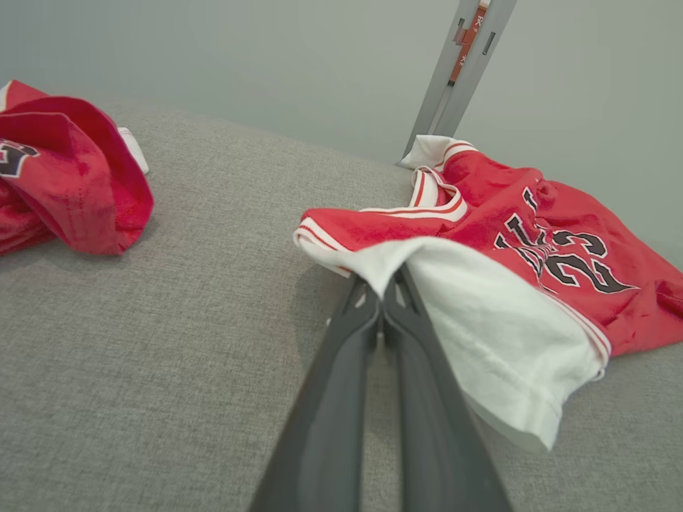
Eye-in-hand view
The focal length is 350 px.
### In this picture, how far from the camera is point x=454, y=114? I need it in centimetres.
62.4 centimetres

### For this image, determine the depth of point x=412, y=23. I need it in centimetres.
54.1 centimetres

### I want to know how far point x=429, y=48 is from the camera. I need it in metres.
0.565 metres

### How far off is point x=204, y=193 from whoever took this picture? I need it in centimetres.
24.9 centimetres

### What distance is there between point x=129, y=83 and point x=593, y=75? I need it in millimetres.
821 millimetres

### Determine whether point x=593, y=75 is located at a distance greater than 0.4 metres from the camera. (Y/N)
Y

